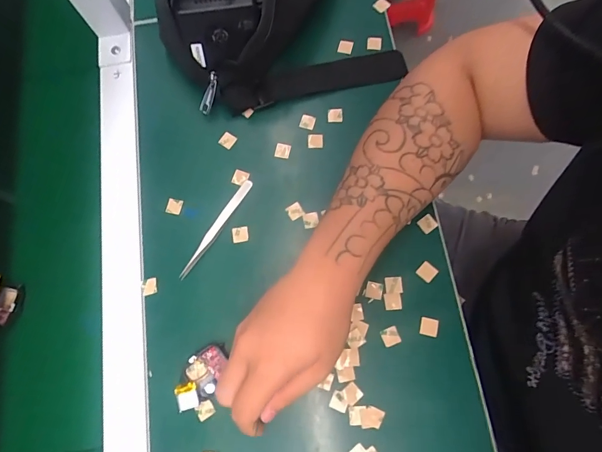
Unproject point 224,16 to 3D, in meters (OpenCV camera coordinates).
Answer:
(-0.073, -0.199, 0.369)

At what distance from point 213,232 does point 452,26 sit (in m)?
1.314

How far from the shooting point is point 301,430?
1.119 ft

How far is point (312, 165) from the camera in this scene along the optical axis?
1.342 ft

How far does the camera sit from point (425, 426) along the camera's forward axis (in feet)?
1.103

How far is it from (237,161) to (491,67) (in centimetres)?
25.2

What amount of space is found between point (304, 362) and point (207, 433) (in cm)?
13.7

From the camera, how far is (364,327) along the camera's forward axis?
1.180ft

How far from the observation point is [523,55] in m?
0.304

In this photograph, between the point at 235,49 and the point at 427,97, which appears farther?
the point at 235,49

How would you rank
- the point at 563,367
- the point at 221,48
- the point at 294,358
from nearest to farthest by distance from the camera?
the point at 294,358 < the point at 563,367 < the point at 221,48

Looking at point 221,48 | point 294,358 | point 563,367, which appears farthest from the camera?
point 221,48

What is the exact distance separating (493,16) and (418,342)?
1.455 meters

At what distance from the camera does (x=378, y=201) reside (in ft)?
1.052

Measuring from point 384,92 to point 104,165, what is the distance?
32.1cm

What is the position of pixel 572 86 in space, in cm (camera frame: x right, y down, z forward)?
(21.9, -11.3, 31.2)

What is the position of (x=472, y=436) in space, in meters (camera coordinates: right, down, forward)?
(0.148, 0.181, 0.334)

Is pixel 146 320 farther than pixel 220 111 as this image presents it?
No

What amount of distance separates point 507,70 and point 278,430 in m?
0.361

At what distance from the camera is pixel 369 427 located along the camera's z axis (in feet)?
1.110

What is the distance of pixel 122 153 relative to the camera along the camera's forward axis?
1.383 ft

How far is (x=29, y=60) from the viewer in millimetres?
508

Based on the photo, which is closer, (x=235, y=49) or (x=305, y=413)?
(x=305, y=413)
